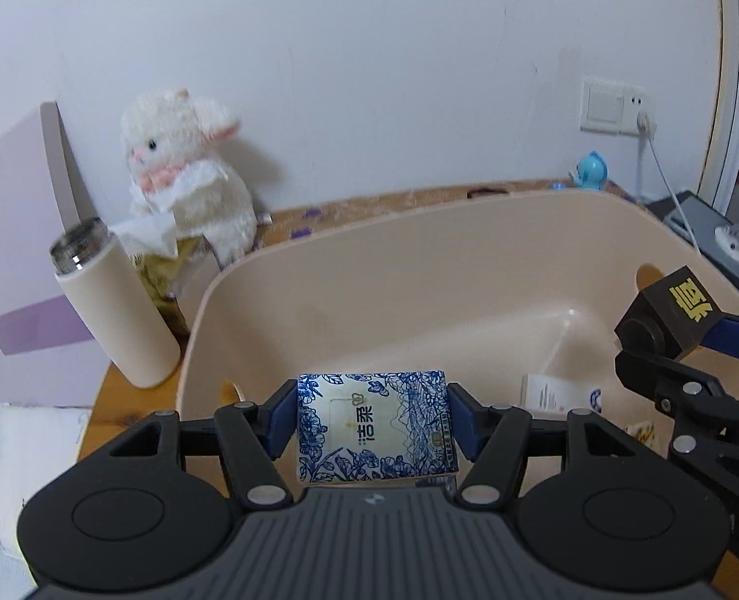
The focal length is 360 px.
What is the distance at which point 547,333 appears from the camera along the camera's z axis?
28.2 centimetres

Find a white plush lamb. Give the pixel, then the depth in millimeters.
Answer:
(188, 173), 346 millimeters

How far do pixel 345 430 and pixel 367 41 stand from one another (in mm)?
444

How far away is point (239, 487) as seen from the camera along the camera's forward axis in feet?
0.203

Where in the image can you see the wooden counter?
(96, 413)

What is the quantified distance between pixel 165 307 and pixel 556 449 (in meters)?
0.334

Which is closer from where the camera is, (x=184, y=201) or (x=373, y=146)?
(x=184, y=201)

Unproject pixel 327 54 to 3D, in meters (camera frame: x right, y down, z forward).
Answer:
(-0.053, -0.307, 0.380)

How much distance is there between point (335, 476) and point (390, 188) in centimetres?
45.8

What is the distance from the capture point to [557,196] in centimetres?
23.4

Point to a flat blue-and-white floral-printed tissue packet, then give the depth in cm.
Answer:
(377,427), 13.0 cm

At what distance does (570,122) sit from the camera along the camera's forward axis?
458 millimetres

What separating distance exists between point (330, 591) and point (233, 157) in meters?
0.513

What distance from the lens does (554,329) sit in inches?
11.18

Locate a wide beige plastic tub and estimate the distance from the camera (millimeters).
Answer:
(452, 256), 249 millimeters

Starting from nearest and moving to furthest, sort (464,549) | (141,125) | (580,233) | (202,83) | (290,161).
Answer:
(464,549), (580,233), (141,125), (202,83), (290,161)

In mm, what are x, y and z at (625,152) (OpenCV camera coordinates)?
(453, -264, 490)

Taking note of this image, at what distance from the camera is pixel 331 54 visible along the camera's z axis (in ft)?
1.247

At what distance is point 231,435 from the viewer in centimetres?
8.3

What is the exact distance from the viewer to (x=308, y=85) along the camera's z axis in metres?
0.405

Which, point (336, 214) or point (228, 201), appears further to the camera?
point (336, 214)
